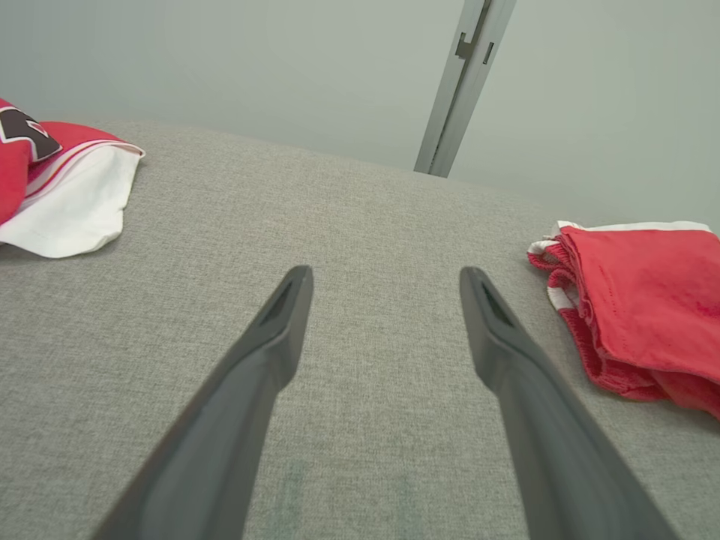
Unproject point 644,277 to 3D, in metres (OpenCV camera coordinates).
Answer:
(0.185, 0.005, 0.225)

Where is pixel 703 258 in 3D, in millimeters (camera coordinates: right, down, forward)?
(242, -8, 238)

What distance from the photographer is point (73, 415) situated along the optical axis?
15.5 cm

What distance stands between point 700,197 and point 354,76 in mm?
848

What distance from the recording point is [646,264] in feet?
0.765

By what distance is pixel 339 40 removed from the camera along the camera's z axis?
22.92 inches

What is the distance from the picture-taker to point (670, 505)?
17.4cm

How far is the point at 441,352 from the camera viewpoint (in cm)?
21.4

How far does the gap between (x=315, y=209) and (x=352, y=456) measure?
19.3 cm

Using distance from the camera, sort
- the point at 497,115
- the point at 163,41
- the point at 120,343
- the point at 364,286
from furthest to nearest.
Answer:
1. the point at 497,115
2. the point at 163,41
3. the point at 364,286
4. the point at 120,343

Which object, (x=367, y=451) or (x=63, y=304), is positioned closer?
(x=367, y=451)

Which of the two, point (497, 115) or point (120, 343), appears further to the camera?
point (497, 115)

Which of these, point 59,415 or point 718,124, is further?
point 718,124

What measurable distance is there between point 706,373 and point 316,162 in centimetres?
35.4

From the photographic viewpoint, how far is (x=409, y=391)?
19.3 centimetres

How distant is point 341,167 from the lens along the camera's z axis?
39.1 centimetres

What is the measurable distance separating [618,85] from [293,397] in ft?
2.636

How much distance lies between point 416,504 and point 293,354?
11.5 cm

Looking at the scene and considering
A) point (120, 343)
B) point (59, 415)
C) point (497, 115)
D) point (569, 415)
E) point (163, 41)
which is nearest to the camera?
point (569, 415)

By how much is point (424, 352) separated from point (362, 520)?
91 millimetres

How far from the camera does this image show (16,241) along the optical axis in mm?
198

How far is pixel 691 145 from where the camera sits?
28.16 inches

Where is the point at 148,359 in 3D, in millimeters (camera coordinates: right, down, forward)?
(-101, 43, 179)
